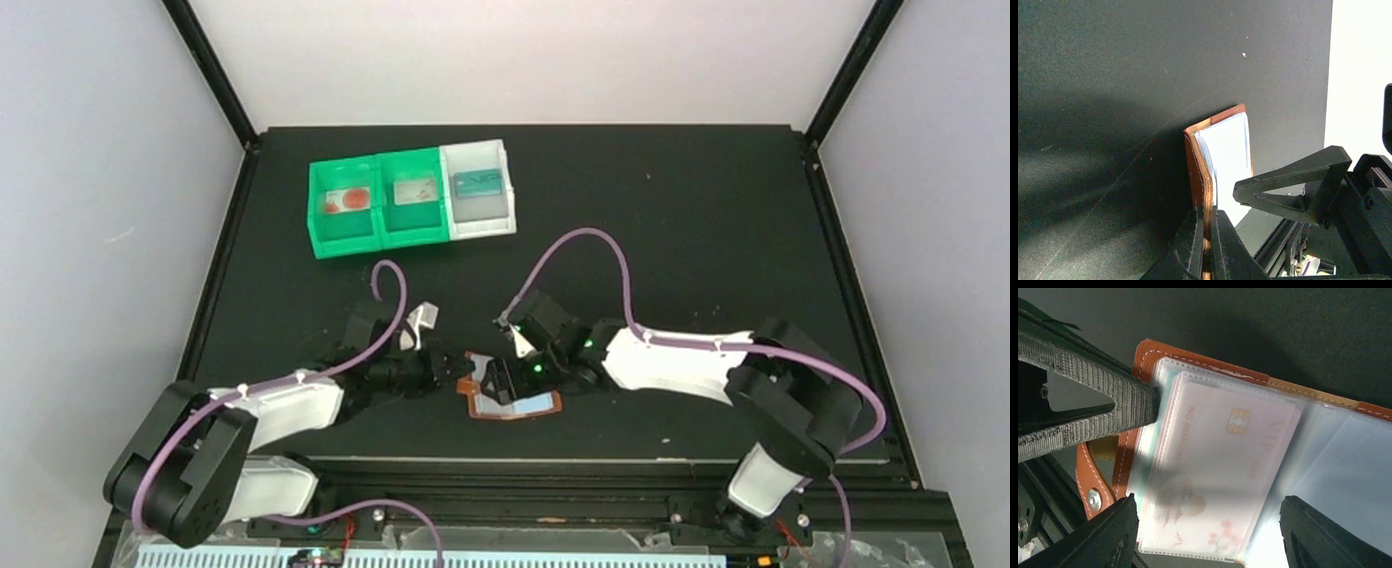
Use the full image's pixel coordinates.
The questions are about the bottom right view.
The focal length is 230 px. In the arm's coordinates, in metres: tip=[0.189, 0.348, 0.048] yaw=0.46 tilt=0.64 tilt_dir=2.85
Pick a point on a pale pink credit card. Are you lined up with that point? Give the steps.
Pale pink credit card: at (1216, 469)
Going straight down, the gripper lands at: (1221, 499)
Gap right in the image ≈ -0.001 m
Gap up in the image ≈ 0.015 m
Image right, in the arm's axes = (cos(yaw), sin(yaw)) = (cos(0.46), sin(0.46)) = (0.896, 0.444)
Image up, in the arm's axes = (-sin(yaw), cos(yaw)) = (-0.444, 0.896)
Move = gap right × image right + gap up × image up = -0.001 × (0.896, 0.444) + 0.015 × (-0.444, 0.896) = (-0.008, 0.013) m
Goal = tip + move = (0.189, 0.348) + (-0.008, 0.013) = (0.181, 0.361) m
Distance to move = √((-0.008)² + 0.013²) = 0.015 m
Lined up (within 0.02 m)? 0.015 < 0.02, so yes
